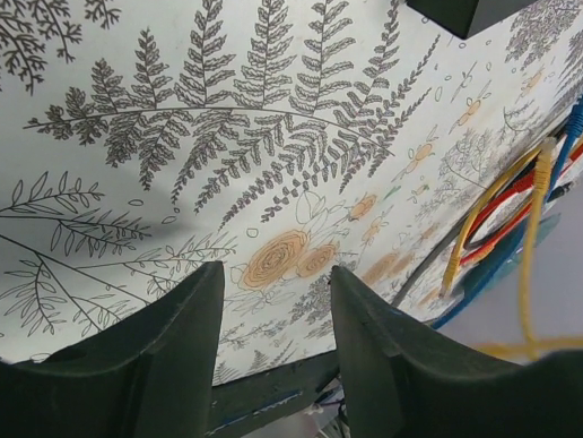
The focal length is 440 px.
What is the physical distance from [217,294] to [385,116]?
105 millimetres

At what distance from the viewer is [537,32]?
8.77 inches

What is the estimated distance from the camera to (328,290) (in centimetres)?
29.8

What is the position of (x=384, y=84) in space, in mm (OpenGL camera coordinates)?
(36, 51, -170)

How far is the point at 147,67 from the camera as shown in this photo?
102mm

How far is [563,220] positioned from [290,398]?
0.558 metres

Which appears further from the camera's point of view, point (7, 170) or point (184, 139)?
point (184, 139)

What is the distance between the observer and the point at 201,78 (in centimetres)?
11.4

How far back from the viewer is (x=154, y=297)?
17.2 centimetres

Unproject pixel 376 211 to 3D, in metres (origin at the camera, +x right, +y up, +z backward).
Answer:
(0.048, 0.004, -0.255)

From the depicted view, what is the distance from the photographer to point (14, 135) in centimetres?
9.3

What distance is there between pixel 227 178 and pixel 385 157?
9.4cm

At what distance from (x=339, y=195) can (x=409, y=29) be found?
8.0 cm

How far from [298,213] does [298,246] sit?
29mm

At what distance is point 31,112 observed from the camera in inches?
3.63

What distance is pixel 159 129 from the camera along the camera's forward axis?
11.7 cm

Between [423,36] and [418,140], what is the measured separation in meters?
0.068

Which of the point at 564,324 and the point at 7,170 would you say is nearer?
the point at 7,170

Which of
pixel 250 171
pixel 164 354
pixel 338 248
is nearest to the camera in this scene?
pixel 164 354

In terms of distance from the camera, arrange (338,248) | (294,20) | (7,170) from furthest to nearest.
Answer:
(338,248)
(294,20)
(7,170)

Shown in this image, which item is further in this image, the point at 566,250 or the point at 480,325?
the point at 480,325

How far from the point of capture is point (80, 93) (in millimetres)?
96

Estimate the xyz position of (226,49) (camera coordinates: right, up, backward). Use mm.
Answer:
(-17, 43, -113)
